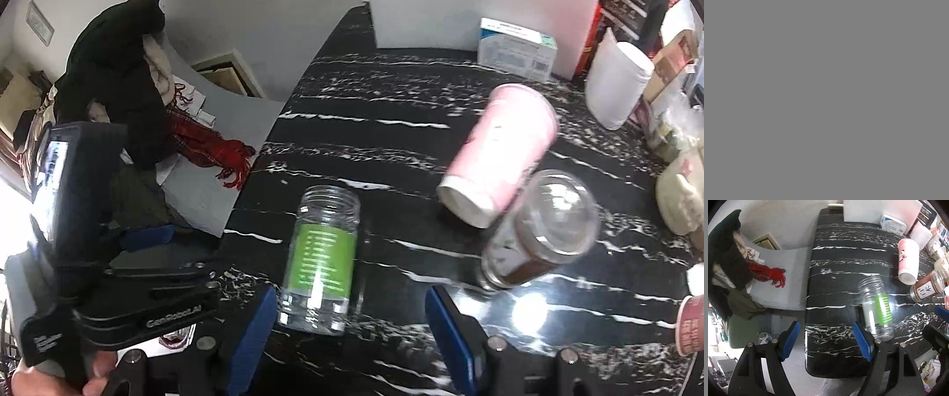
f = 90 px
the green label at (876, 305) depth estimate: 6.1 in
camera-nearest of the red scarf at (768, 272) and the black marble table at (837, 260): the black marble table
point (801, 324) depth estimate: 39.4 in
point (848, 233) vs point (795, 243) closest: point (848, 233)
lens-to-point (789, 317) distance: 40.6 in
